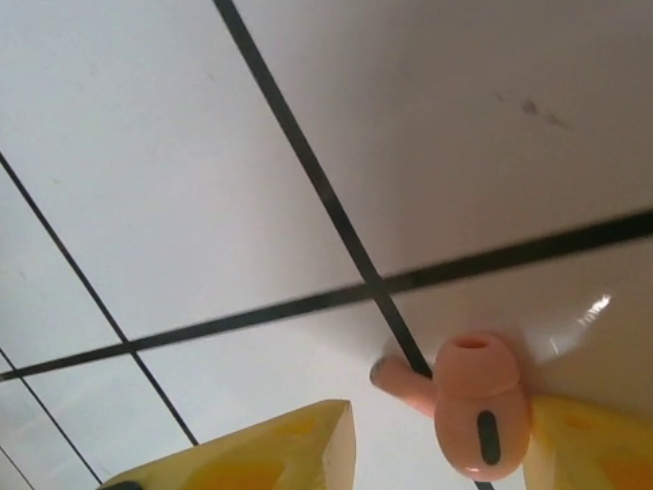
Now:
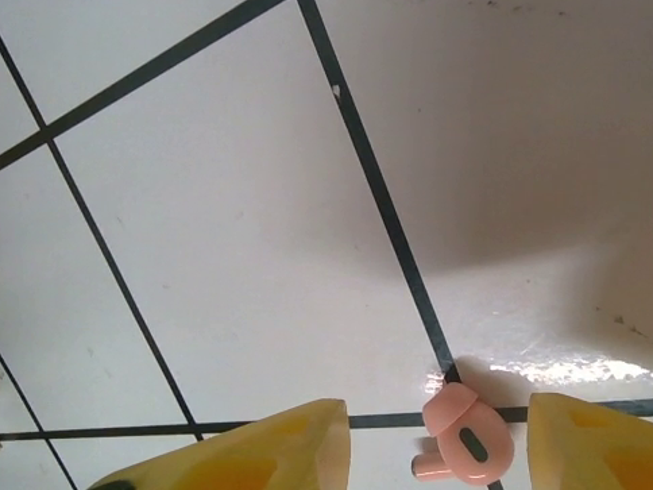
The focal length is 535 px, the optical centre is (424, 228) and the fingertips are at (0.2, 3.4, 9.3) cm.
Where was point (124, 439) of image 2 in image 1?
[78, 367]
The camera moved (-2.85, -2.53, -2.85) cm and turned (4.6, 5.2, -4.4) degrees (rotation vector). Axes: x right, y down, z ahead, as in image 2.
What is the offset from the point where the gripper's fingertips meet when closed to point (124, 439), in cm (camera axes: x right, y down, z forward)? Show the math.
Same point in image 1: (78, 367)
Lens distortion: small
Corrected for the turn = (78, 367) rotated by (-4.6, -5.2, 4.4) degrees = (-17, 394)
Shift in x = -17 - 124 = -141 px
Pixels from centre = -17 - 424 = -441 px
Depth = (focal length × move right - pixels from centre × move ahead) / shift = (535 × (-2.85) - (-441) × (-2.85)) / (-141) = (-1524.75 - 1256.85) / (-141) = -2781.6 / (-141) = 19.7 cm
Right of the camera ≈ -11.2 cm
Down from the camera ≈ 7.9 cm
From the fingertips = (right, down, depth) - fingertips = (-11.2, 7.9, 19.7) - (0.2, 3.4, 9.3) = (-11.4, 4.5, 10.4) cm
If I closed now, would that point be between the fingertips? no
